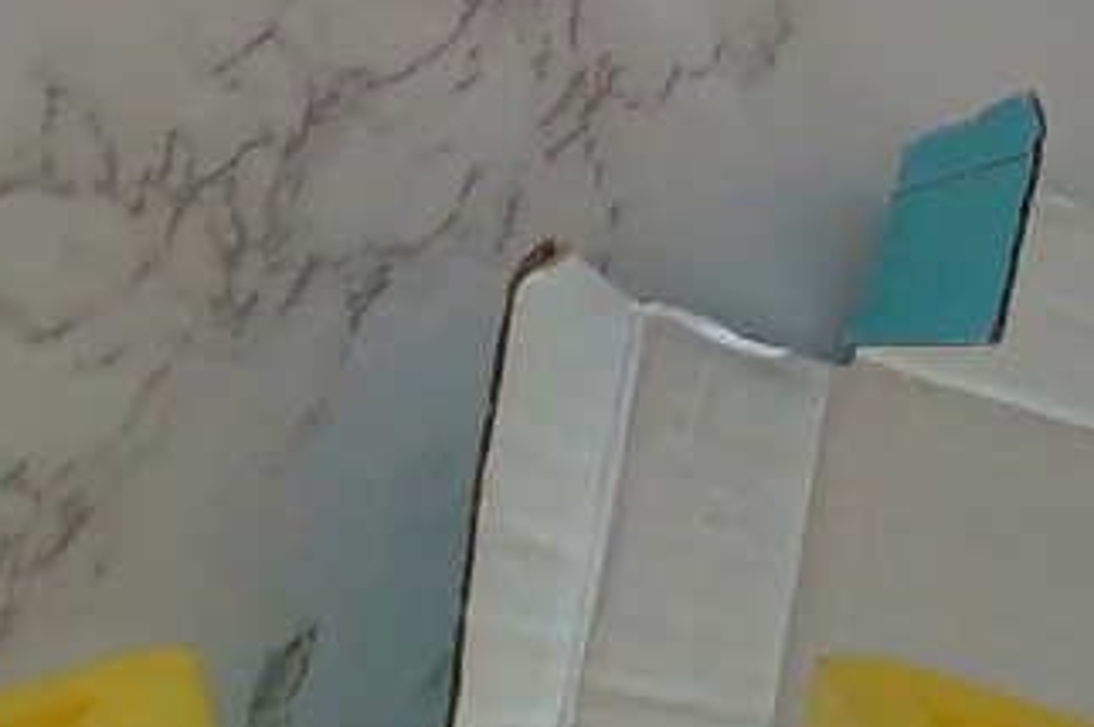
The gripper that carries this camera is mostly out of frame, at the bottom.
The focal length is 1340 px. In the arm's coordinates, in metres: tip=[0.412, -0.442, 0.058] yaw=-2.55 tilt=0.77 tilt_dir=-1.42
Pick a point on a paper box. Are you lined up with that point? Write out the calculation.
Paper box: pixel (637, 623)
Going straight down, the gripper lands at: (358, 671)
Offset right in the picture ≈ 0.030 m
Offset up in the picture ≈ 0.004 m
Picture right, in the arm's axes = (cos(yaw), sin(yaw)) = (cos(-2.55), sin(-2.55)) = (-0.830, -0.558)
Picture up, in the arm's axes = (-sin(yaw), cos(yaw)) = (0.558, -0.830)
Move = offset right × picture right + offset up × picture up = 0.030 × (-0.830, -0.558) + 0.004 × (0.558, -0.830) = (-0.023, -0.020) m
Target = tip + move = (0.412, -0.442) + (-0.023, -0.020) = (0.389, -0.462) m
Distance to move = √((-0.023)² + (-0.020)²) = 0.030 m
Lined up (within 0.02 m)? 0.030 ≥ 0.02, so no
